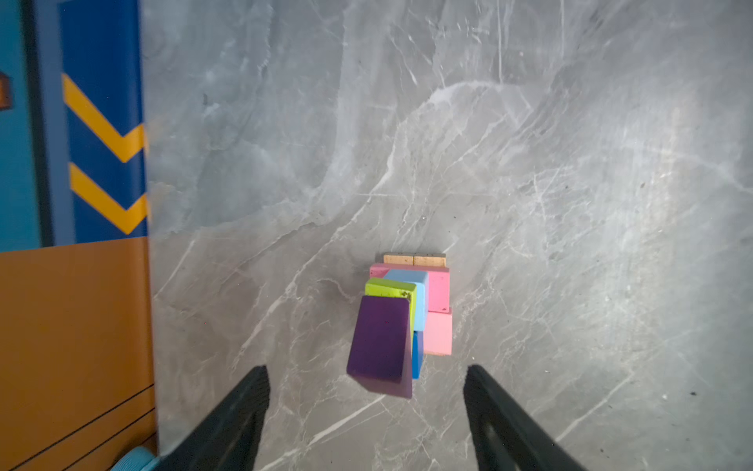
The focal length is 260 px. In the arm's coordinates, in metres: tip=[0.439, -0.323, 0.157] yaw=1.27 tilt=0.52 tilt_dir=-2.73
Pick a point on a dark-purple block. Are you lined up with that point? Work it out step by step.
Dark-purple block: at (382, 336)
Going straight down, the gripper lands at: (399, 322)
Gap right in the picture ≈ -0.008 m
Gap up in the picture ≈ -0.007 m
Picture right, in the arm's axes = (cos(yaw), sin(yaw)) = (cos(1.27), sin(1.27)) = (0.296, 0.955)
Picture up, in the arm's axes = (-sin(yaw), cos(yaw)) = (-0.955, 0.296)
Move = gap right × picture right + gap up × picture up = -0.008 × (0.296, 0.955) + (-0.007) × (-0.955, 0.296) = (0.004, -0.010) m
New position = tip + move = (0.439, -0.323) + (0.004, -0.010) = (0.443, -0.333) m
Distance to move = √(0.004² + (-0.010)²) = 0.011 m
Lined up (within 0.02 m)? 0.011 < 0.02, so yes
